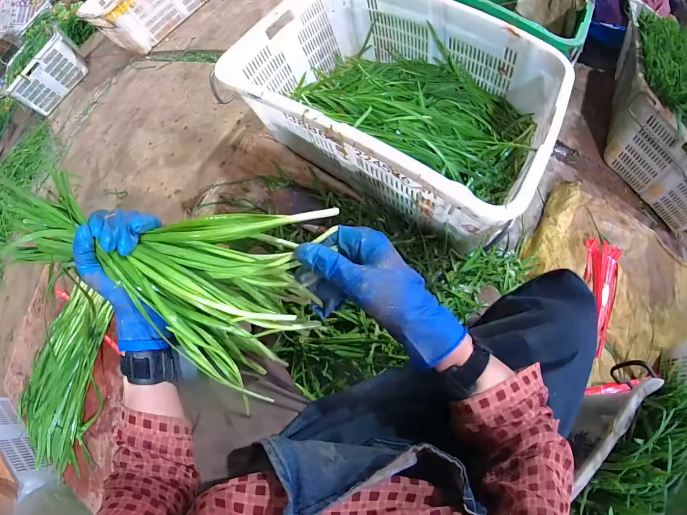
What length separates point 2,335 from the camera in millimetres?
942

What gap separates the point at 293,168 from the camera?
0.882 metres

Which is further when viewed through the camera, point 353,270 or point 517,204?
point 517,204

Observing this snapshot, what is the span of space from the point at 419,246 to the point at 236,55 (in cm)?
58.0

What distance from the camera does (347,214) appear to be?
836mm

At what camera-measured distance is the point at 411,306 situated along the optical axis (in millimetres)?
274

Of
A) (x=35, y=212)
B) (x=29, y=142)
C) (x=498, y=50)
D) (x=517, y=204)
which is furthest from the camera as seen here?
(x=29, y=142)

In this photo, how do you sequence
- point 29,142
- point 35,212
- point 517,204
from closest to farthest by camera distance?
point 35,212 < point 517,204 < point 29,142

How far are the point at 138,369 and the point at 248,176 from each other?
736 mm

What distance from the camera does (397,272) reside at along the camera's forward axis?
276 millimetres

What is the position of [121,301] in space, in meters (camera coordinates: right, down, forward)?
(-0.212, 0.043, 0.279)

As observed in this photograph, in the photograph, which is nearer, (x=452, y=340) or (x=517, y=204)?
(x=452, y=340)

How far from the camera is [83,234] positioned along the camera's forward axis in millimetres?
249

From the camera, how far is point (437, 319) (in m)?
0.283

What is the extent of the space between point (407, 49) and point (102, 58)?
5.402 feet

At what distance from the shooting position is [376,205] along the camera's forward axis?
0.800m

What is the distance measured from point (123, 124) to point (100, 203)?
374 mm

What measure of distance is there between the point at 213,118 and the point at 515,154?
3.045ft

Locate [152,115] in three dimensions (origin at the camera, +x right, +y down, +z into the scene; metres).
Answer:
(-0.689, -0.549, 1.066)

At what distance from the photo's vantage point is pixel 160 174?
990mm

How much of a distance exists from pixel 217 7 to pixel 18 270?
1.542 meters

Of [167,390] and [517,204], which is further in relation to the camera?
[517,204]

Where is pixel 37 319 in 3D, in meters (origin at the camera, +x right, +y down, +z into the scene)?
(-0.649, 0.139, 0.513)
